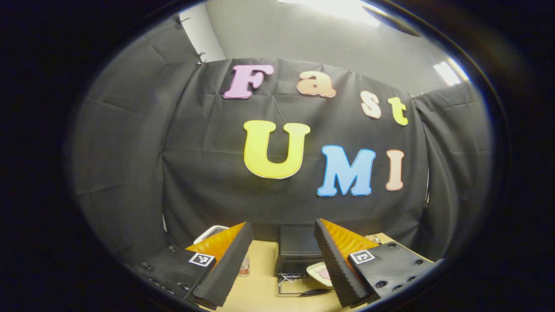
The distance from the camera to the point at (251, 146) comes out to 701 mm.
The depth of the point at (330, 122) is 730 mm.
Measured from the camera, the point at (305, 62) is 767 mm away.
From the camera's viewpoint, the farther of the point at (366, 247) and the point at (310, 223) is the point at (310, 223).
